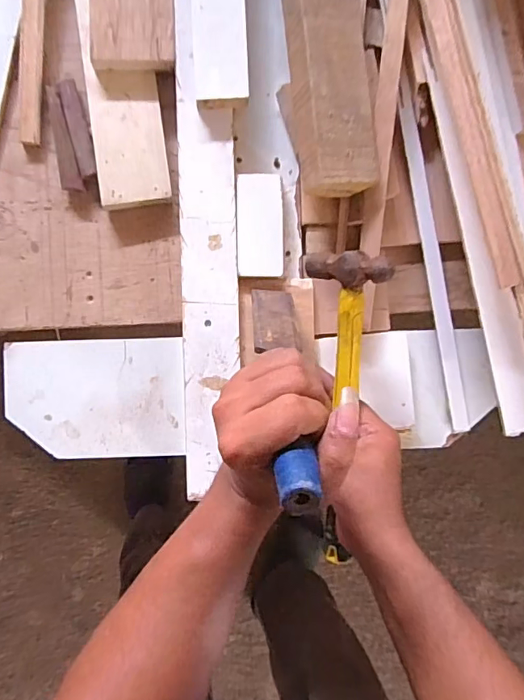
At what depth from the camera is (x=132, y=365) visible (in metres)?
0.497

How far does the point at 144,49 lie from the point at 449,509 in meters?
1.212

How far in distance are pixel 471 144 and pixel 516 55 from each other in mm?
144

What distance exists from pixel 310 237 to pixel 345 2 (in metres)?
0.215

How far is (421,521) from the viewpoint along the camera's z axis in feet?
4.217

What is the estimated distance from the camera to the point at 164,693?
33.6 cm

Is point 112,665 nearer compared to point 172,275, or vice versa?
point 112,665

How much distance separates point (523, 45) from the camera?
50.0cm

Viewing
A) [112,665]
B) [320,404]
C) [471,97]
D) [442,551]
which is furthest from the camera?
[442,551]

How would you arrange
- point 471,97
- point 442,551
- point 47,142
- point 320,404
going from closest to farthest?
1. point 320,404
2. point 471,97
3. point 47,142
4. point 442,551

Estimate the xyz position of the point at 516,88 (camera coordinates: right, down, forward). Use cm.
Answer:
(24.7, -25.7, 49.9)

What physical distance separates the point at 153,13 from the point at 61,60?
0.106 metres

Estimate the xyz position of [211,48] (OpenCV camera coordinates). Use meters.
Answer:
(-0.047, -0.277, 0.443)

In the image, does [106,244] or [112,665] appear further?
[106,244]

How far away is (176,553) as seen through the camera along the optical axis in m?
0.352

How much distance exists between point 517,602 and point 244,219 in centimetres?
126.8

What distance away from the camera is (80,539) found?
1188mm

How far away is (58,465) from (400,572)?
3.255 feet

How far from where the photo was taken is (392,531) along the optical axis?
402 millimetres

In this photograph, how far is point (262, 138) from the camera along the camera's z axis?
0.487 metres

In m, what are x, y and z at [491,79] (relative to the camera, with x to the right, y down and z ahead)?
(0.218, -0.260, 0.487)

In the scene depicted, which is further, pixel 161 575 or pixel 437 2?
pixel 437 2

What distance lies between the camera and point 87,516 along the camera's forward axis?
47.35 inches
